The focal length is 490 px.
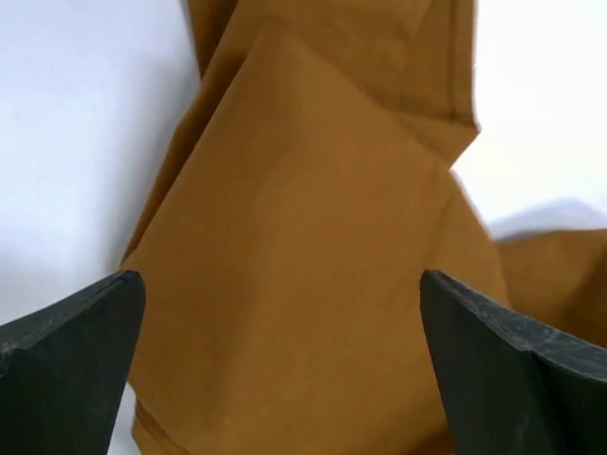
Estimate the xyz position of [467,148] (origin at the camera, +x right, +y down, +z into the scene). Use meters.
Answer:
(0.118, -0.057, 0.354)

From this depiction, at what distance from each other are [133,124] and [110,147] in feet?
0.06

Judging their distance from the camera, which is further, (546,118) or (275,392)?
(546,118)

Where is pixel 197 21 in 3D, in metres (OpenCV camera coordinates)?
(-0.062, -0.120, 0.284)

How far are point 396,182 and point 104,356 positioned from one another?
204 millimetres

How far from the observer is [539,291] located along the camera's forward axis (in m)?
0.37

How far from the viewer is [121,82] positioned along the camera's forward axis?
280 millimetres

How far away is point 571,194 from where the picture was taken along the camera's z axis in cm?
39.0

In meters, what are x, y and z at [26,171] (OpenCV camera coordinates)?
(-0.156, -0.032, 0.273)

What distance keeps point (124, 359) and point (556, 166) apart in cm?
35.9

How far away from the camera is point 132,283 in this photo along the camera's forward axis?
139 millimetres

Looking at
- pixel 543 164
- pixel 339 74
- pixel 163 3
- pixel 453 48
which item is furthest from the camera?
pixel 543 164

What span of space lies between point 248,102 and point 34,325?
0.502 ft

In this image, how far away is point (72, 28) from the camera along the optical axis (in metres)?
0.27

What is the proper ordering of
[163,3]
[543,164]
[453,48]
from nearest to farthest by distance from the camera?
[163,3] < [453,48] < [543,164]

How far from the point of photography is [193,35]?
0.937 feet

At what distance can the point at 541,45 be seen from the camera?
0.36 meters

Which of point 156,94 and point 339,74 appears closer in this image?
point 339,74

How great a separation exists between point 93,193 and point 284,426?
0.561ft

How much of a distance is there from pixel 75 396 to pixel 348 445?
0.705 ft

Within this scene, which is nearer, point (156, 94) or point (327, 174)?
point (327, 174)

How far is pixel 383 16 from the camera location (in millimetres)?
294

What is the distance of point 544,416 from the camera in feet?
0.24
